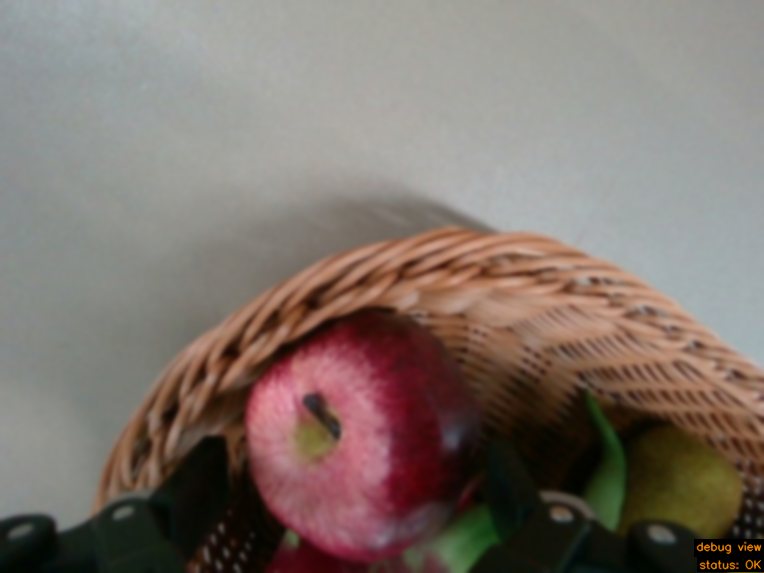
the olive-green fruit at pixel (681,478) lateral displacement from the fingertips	Right 14cm.
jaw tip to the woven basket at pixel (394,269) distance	7cm.
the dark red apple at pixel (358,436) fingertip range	5cm.
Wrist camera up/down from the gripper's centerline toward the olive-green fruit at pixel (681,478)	Down.
